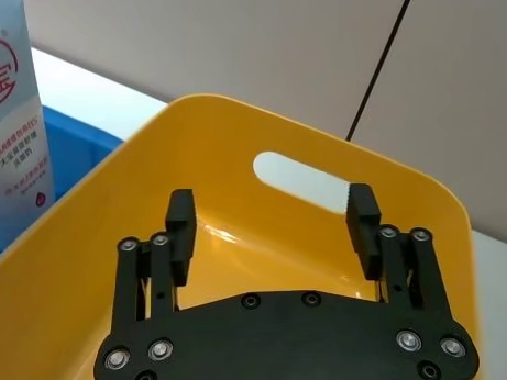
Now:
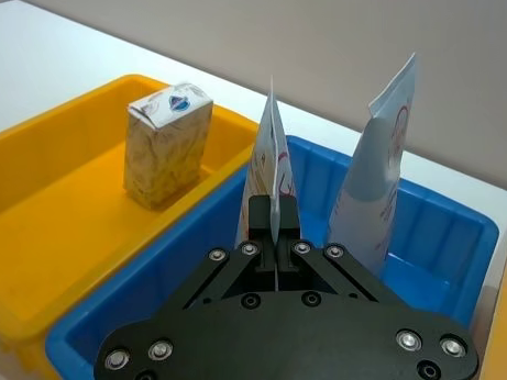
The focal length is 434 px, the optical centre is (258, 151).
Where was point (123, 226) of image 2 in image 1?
out of view
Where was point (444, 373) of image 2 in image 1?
on the gripper
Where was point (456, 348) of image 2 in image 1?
on the gripper
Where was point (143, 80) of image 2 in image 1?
out of view
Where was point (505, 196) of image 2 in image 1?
hidden
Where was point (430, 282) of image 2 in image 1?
hidden
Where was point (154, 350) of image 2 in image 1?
on the gripper
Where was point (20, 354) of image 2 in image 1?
out of view
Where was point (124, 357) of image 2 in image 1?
on the gripper
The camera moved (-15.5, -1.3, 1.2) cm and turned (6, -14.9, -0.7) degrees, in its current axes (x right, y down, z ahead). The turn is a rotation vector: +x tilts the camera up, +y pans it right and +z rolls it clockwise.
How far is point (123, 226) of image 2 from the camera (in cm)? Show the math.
Same point in image 1: out of view, so can't triangulate
Estimated depth ≈ 34.9 cm
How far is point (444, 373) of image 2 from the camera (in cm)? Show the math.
Same point in image 1: it moves with the camera, so can't triangulate
Estimated depth ≈ 9.5 cm
